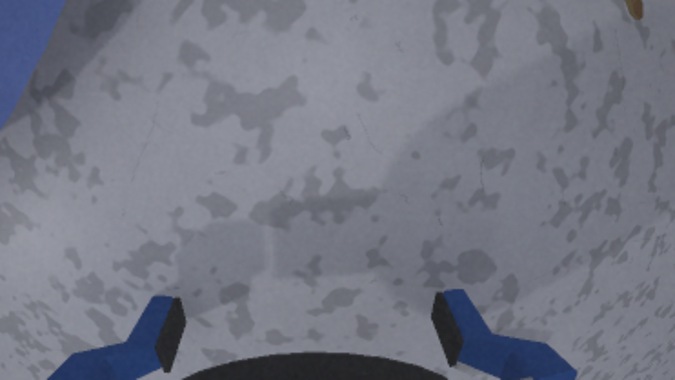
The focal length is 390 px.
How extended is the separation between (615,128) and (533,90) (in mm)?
40

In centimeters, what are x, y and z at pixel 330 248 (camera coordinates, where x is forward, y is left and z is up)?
(11.3, 0.2, -1.7)

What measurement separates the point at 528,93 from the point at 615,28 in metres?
0.041

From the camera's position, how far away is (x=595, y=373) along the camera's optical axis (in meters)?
0.169

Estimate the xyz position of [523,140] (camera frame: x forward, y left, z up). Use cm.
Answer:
(10.7, -5.5, 1.4)

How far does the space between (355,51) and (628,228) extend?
0.419 ft

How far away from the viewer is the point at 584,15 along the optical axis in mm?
93

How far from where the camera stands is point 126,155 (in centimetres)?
9.4

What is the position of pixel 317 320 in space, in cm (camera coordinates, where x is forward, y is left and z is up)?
(12.4, 0.6, -4.3)

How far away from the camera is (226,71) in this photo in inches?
3.52

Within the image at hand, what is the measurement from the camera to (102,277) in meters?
0.108

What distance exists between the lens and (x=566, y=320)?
0.143m

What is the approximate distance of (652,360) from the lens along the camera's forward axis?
0.180 meters

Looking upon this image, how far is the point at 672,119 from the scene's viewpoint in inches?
4.35

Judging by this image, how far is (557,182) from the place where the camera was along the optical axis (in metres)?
0.114
